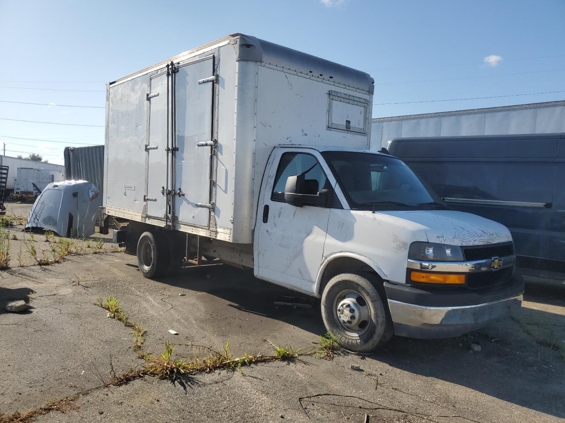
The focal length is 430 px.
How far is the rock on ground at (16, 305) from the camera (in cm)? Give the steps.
Opposite edges: (5, 309), (29, 305)
Physical size ≈ 29.2 cm
Size in the image = √((29 − 5)² + (309 − 305)²) = 24 px
Distance = focal length × physical size ÷ size in the image = 430 × 29.2 ÷ 24 = 523.2 cm
